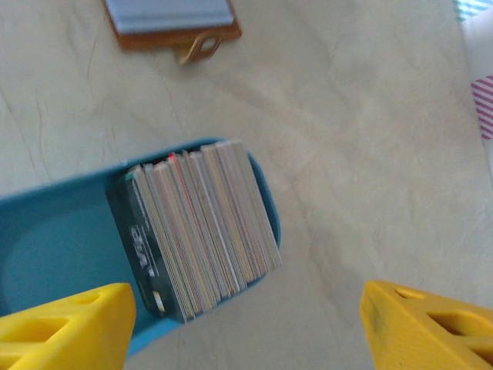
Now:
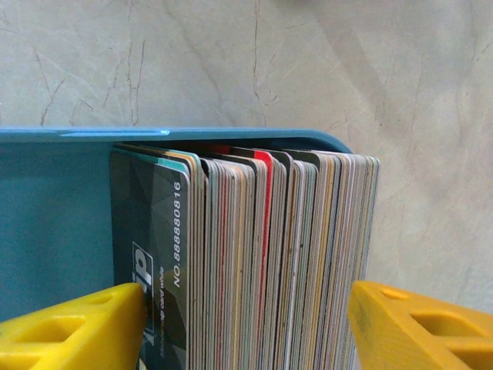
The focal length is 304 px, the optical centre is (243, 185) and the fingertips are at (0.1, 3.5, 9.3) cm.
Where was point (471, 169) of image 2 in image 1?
[370, 125]
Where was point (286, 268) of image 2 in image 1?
[207, 205]
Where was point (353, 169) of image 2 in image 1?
[225, 148]
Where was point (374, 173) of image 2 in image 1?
[239, 147]
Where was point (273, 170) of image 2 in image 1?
[180, 160]
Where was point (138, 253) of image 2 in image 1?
[132, 230]
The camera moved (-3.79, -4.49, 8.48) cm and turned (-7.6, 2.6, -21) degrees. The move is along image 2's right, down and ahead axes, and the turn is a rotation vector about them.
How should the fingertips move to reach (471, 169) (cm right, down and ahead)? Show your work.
Same point in image 1: (370, 125)
Lens distortion: small
With the camera's turn undone = (370, 125) rotated by (7.6, -2.6, 21) degrees = (378, 132)
Parallax in x = 378 - 471 = -93 px
Pixels from centre = 378 - 243 = 135 px
Depth = (focal length * move right - pixels from centre * move ahead) / parallax = (304 * (-3.79) - 135 * 8.48) / (-93) = (-1152.16 - 1144.8) / (-93) = -2296.96 / (-93) = 24.7 cm
Right of the camera ~ 18.9 cm
Down from the camera ~ -1.3 cm
From the fingertips = (right, down, depth) - fingertips = (18.9, -1.3, 24.7) - (0.1, 3.5, 9.3) = (18.8, -4.8, 15.4) cm
Between the fingers? no
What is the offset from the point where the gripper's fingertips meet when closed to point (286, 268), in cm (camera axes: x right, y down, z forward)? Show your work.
Same point in image 1: (207, 205)
Lens distortion: small
With the camera's turn undone = (207, 205) rotated by (7.6, -2.6, 21) degrees = (196, 149)
Parallax in y = 149 - 268 = -119 px
Pixels from centre = 149 - 185 = -36 px
Depth = (focal length * move down - pixels from centre * move ahead) / parallax = (304 * (-4.49) - (-36) * 8.48) / (-119) = (-1364.96 - (-305.28)) / (-119) = -1059.68 / (-119) = 8.9 cm
Right of the camera = (x - centre x) * depth / focal length = (286 - 243) * 8.9 / 304 = 1.3 cm
Down from the camera = (y - centre y) * depth / focal length = (268 - 185) * 8.9 / 304 = 2.4 cm
From the fingertips = (right, down, depth) - fingertips = (1.3, 2.4, 8.9) - (0.1, 3.5, 9.3) = (1.2, -1.1, -0.4) cm
Between the fingers? maybe
